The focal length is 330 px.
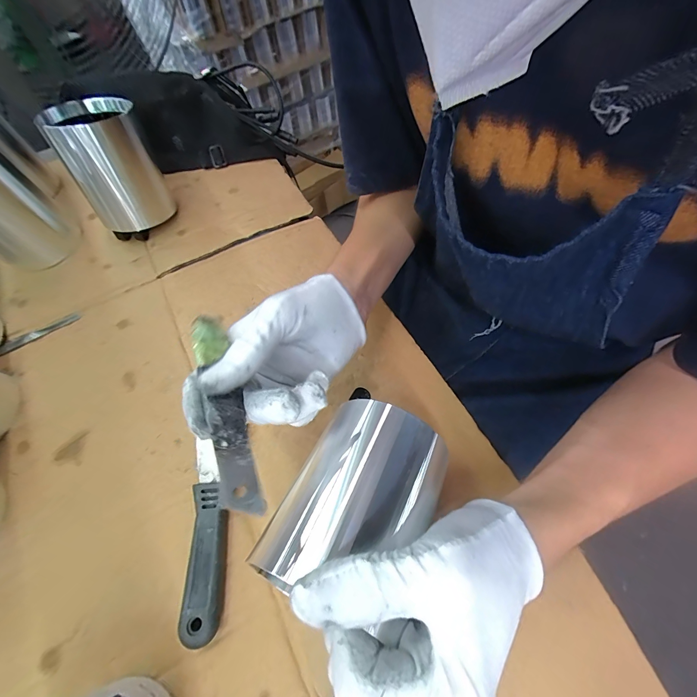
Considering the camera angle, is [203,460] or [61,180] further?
[61,180]

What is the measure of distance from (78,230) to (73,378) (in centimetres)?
23.1

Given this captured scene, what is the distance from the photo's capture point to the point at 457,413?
29.2 centimetres

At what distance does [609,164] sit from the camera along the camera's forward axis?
0.199m

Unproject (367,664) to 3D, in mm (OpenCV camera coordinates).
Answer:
(7, 123, 127)

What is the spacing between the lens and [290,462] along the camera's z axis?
0.271m

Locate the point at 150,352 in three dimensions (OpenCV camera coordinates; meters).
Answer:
(-0.201, 0.004, 0.331)

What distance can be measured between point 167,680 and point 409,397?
0.852 ft

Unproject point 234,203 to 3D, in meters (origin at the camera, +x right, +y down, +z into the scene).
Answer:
(-0.153, -0.195, 0.436)

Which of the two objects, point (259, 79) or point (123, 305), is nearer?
point (123, 305)

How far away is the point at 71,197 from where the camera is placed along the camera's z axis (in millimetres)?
467

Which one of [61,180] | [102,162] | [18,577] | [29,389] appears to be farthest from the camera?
[61,180]

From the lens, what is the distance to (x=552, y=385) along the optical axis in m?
0.357

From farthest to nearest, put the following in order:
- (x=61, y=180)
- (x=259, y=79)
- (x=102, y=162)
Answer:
(x=259, y=79) > (x=61, y=180) > (x=102, y=162)

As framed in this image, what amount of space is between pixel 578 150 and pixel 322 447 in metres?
0.252

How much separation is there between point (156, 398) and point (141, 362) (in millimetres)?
44

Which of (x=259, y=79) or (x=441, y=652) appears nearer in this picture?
(x=441, y=652)

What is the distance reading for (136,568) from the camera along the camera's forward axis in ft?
0.802

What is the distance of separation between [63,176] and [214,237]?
0.968ft

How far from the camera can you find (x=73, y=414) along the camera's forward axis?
307 mm

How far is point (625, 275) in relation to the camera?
0.197 metres

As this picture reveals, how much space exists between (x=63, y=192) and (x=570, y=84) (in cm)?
62.0

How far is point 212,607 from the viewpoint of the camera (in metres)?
0.220
